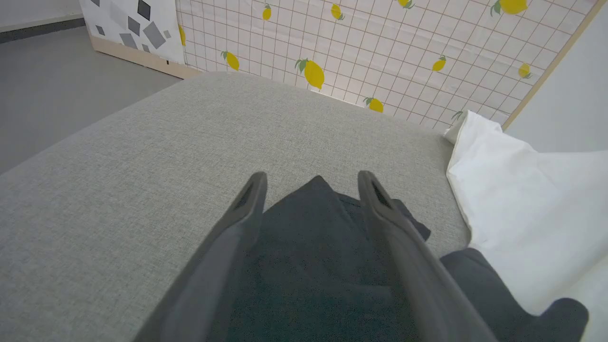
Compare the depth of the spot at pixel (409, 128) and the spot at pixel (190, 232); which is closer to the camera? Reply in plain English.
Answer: The spot at pixel (190, 232).
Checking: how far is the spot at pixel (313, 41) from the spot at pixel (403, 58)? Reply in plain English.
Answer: Around 11.9 in.
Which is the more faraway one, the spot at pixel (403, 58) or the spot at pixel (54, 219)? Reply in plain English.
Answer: I'd go with the spot at pixel (403, 58).
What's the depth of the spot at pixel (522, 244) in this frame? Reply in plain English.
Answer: Its depth is about 7.8 in.
